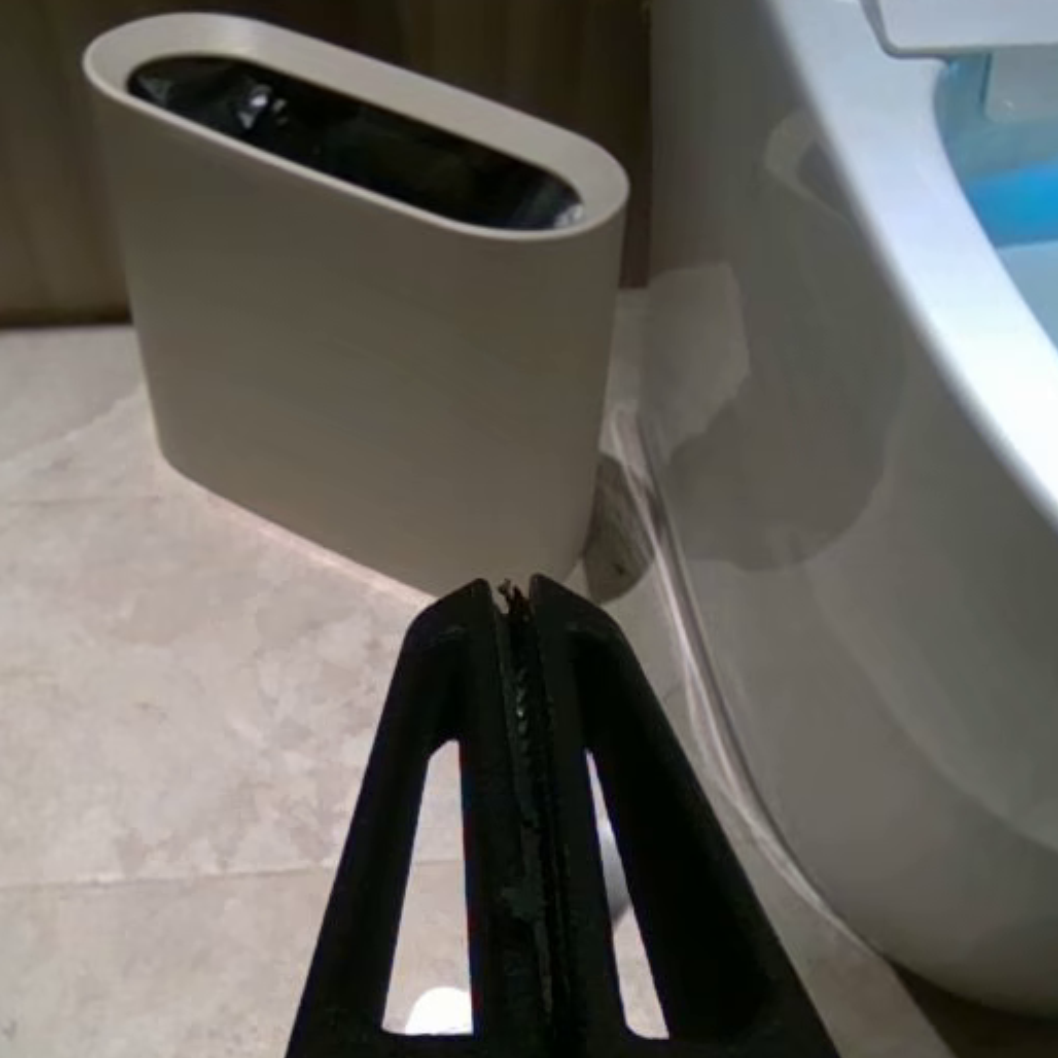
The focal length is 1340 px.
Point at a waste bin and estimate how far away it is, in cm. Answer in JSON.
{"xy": [365, 223], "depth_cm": 68.9}
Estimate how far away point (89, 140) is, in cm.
95.3
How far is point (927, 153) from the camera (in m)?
0.531
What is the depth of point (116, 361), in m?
1.064
